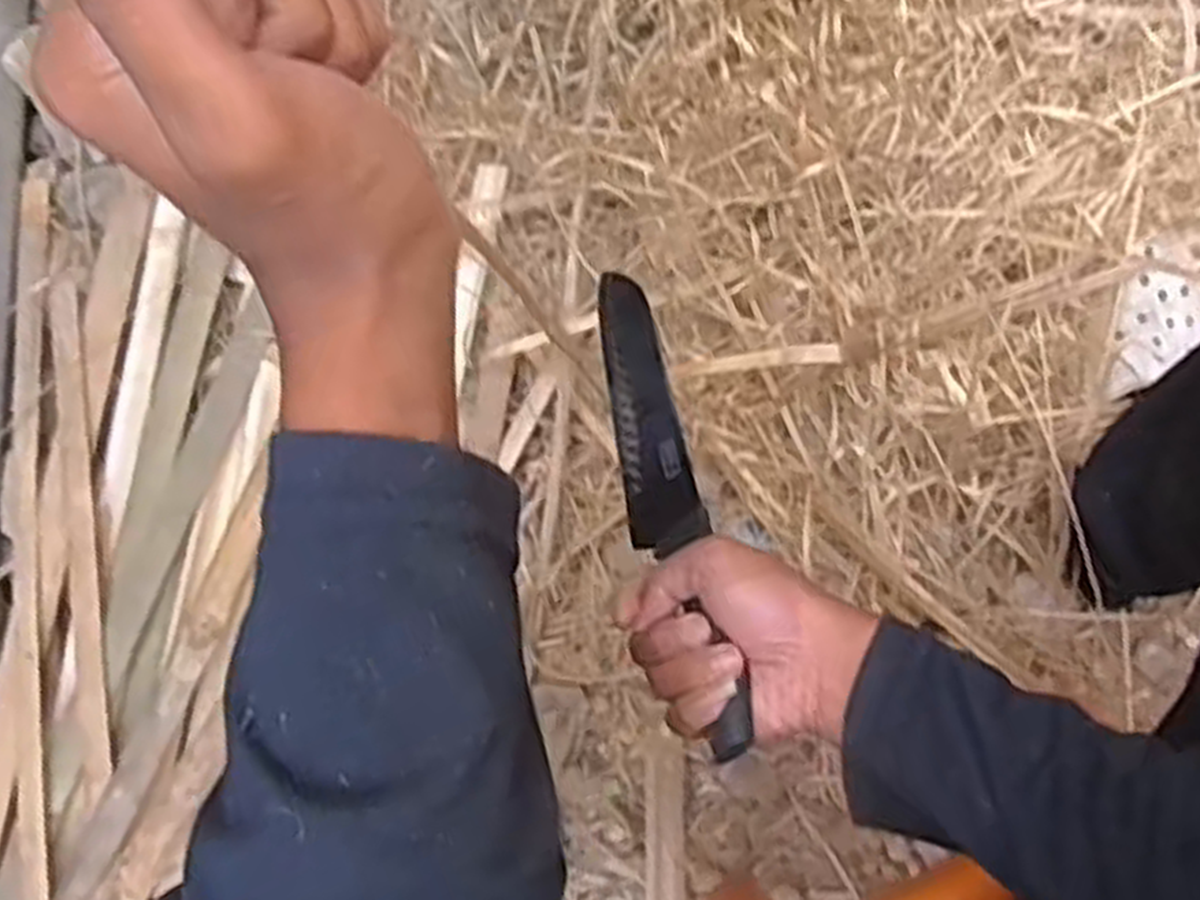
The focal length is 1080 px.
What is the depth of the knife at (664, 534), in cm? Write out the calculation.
Opposite edges: (601, 273), (734, 759)
True size across the line of sight ≈ 25.7 cm
Apparent size = √((734 - 601)² + (759 - 273)²) = 504 px
Distance = focal length · true size / apparent size = 1080 · 25.7 / 504 = 55.1 cm
